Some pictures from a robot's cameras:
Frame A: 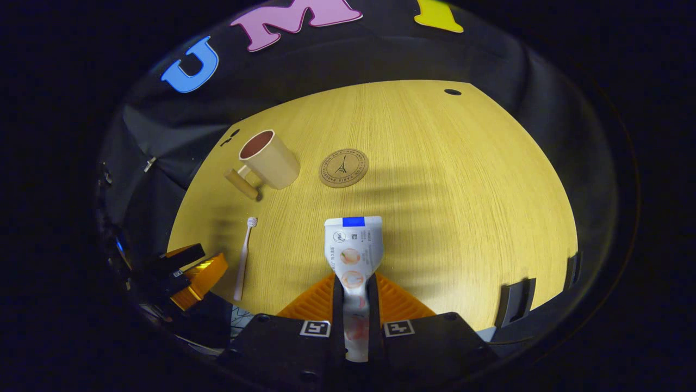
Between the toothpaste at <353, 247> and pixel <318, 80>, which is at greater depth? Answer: pixel <318, 80>
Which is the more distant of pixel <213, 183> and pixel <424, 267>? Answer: pixel <213, 183>
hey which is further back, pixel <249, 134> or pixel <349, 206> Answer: pixel <249, 134>
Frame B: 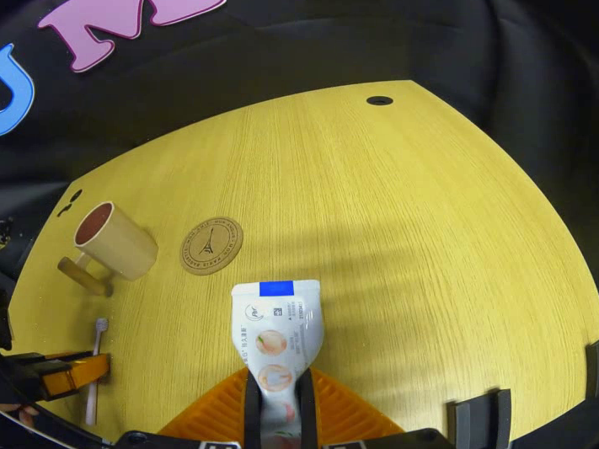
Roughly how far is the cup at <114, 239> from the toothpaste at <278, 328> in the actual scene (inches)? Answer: 10.2 inches
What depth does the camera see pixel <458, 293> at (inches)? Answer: 7.8 inches
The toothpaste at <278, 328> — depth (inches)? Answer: 4.7 inches
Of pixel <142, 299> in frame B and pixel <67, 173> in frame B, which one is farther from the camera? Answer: pixel <67, 173> in frame B
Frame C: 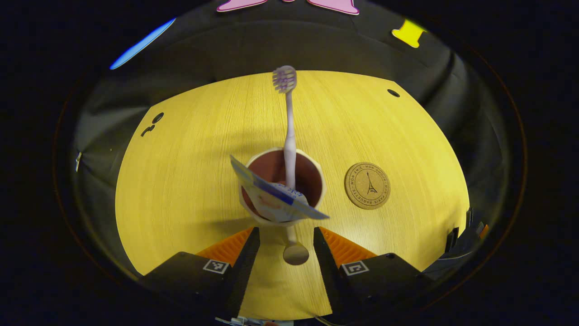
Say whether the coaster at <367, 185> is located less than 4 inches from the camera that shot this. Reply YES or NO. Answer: NO
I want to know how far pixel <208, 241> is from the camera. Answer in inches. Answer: 7.0 inches
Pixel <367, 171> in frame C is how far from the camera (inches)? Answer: 9.2 inches
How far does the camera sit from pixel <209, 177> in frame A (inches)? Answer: 18.0 inches
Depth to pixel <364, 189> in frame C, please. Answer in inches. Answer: 8.6 inches
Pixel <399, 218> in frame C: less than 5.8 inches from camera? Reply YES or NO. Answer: NO
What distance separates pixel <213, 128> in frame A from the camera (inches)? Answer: 23.0 inches
